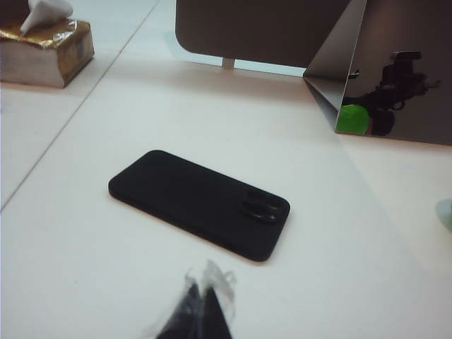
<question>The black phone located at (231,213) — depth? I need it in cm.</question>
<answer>28.7</answer>
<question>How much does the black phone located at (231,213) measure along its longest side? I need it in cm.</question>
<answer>16.1</answer>
